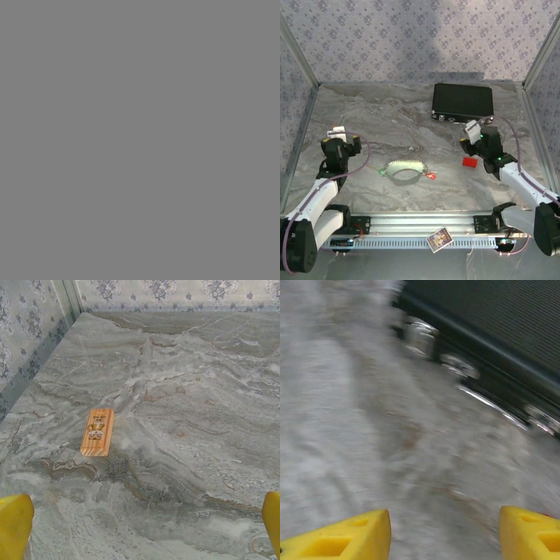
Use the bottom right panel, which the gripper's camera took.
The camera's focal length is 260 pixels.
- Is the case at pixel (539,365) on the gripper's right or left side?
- Right.
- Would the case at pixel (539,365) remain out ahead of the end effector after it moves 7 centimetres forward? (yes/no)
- Yes.
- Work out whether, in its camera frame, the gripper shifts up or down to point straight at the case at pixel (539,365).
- Up.
